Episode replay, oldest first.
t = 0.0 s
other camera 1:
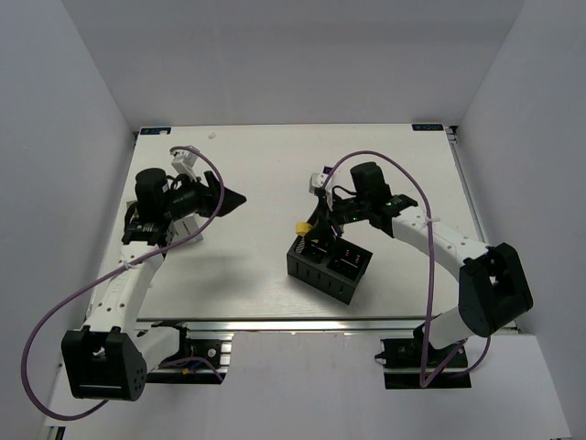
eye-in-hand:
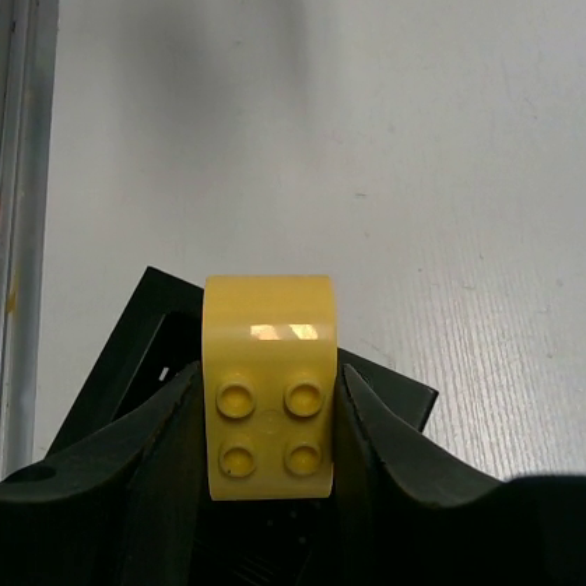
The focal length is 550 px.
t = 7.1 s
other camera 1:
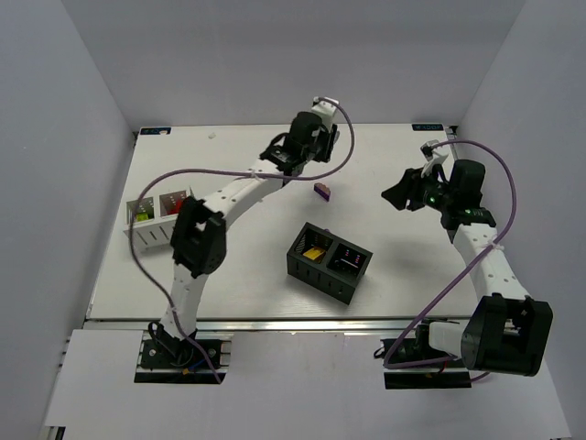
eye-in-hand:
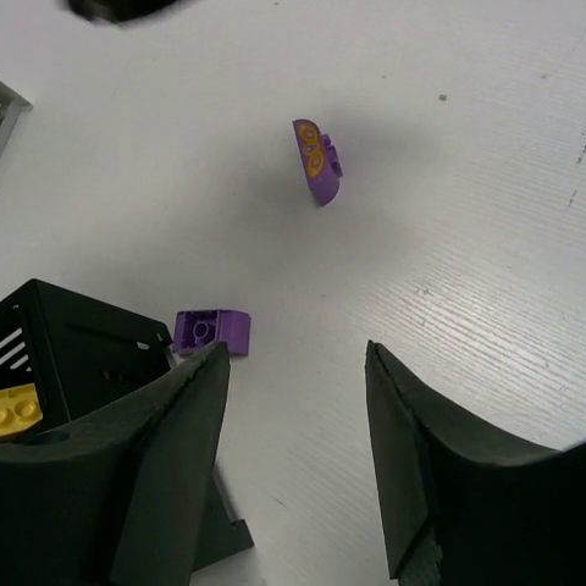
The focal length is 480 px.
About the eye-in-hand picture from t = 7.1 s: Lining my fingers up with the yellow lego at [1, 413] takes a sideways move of eight inches left.
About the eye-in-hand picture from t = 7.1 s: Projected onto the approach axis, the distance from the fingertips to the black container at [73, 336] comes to three inches.
